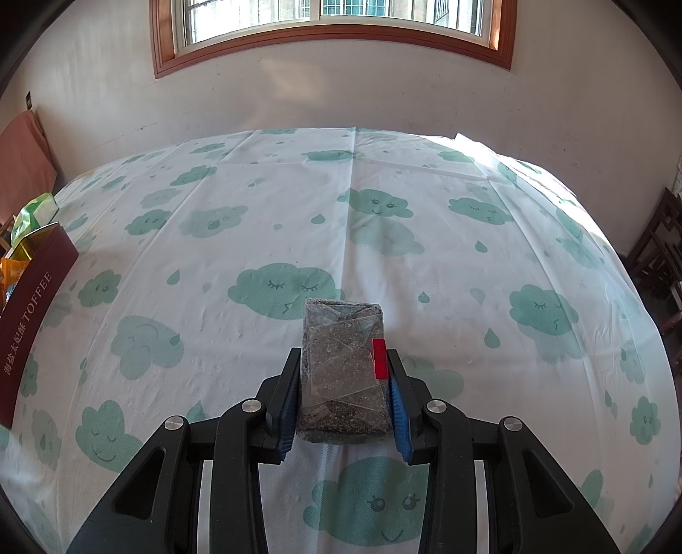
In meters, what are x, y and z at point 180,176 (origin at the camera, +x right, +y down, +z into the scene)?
(-0.218, -0.151, 0.282)

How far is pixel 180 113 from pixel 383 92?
3.031ft

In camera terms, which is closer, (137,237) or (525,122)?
(137,237)

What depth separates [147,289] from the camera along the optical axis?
0.515 ft

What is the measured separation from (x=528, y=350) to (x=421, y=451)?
4.51 inches

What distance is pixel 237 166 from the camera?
28.1cm

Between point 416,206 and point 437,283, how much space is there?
0.091 meters

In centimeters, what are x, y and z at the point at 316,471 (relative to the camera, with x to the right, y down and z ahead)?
(-1.1, 7.9, 9.4)

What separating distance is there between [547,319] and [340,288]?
5.90 inches

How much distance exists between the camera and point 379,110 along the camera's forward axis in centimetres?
83.9

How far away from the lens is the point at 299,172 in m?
0.262

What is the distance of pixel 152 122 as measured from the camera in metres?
0.868

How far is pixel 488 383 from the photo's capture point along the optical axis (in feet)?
0.390

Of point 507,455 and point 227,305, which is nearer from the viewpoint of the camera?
point 507,455

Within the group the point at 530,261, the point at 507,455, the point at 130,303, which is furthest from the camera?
the point at 530,261

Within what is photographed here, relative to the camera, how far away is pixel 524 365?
124 millimetres

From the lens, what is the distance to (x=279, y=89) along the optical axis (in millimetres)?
802

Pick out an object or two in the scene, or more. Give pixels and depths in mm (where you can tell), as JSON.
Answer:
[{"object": "cloud-print tablecloth", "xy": [298, 204], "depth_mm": 220}, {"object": "window", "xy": [336, 25]}]
